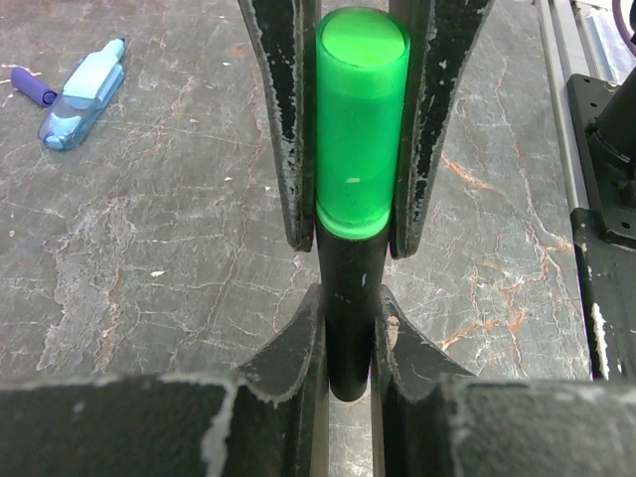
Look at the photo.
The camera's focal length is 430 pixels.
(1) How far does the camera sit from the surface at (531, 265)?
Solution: I'd say 24.4 centimetres.
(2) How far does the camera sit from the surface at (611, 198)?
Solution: I'd say 27.4 centimetres.
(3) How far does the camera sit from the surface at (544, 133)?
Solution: I'd say 32.6 centimetres.
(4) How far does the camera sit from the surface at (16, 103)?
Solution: I'd say 28.3 centimetres.
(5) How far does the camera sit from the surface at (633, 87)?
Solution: I'd say 27.4 centimetres.
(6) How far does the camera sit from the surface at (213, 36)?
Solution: I'd say 35.8 centimetres.
